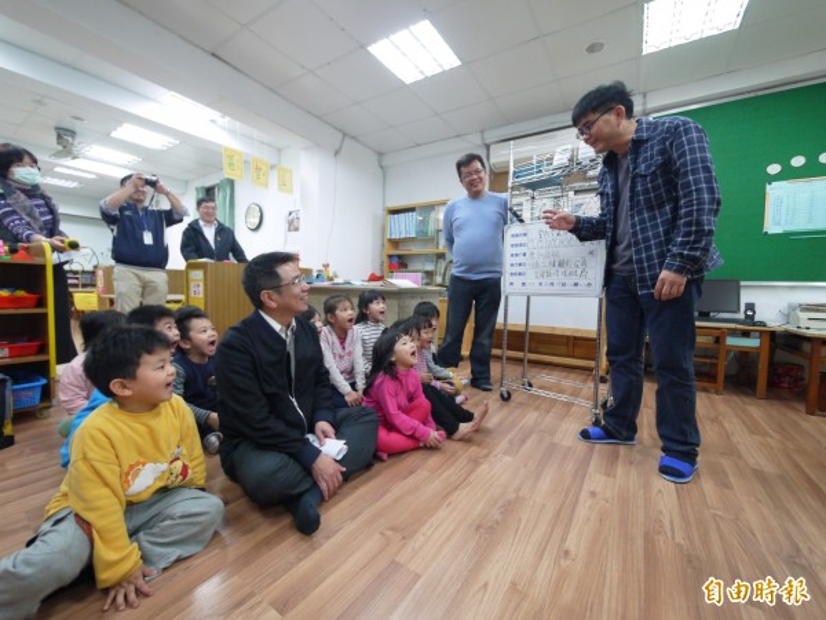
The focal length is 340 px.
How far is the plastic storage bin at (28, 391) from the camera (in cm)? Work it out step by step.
Edges: (20, 371), (20, 411)
Real size ≈ 19.6 cm
Apparent size = 411 - 371 = 40 px
Depth = focal length * real size / apparent size = 340 * 19.6 / 40 = 166.6 cm
